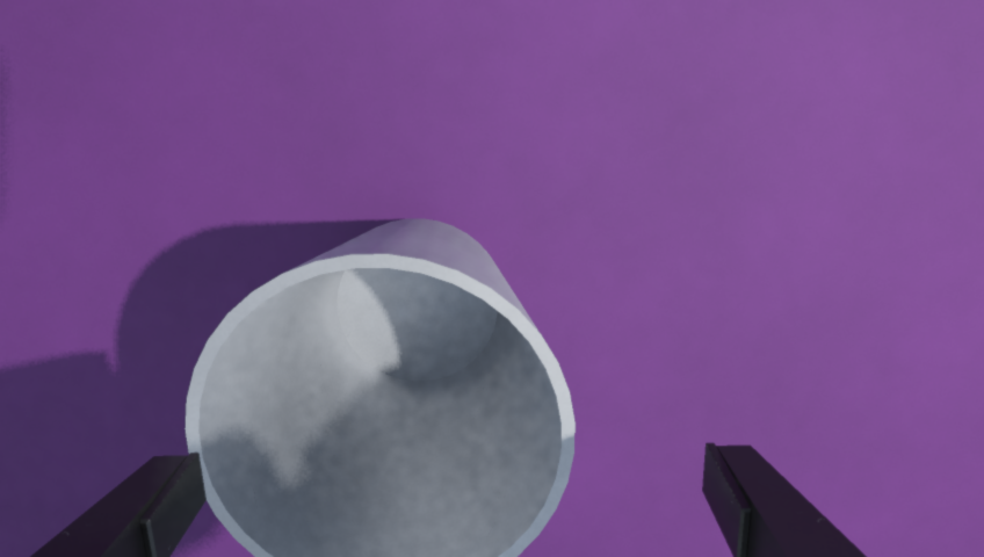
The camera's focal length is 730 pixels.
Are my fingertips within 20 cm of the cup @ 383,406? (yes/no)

yes

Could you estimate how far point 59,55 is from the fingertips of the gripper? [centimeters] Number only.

19.2

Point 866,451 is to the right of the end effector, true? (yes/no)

yes

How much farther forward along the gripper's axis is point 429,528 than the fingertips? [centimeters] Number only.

3.9

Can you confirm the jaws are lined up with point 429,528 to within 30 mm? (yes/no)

no

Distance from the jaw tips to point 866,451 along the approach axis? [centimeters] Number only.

11.8

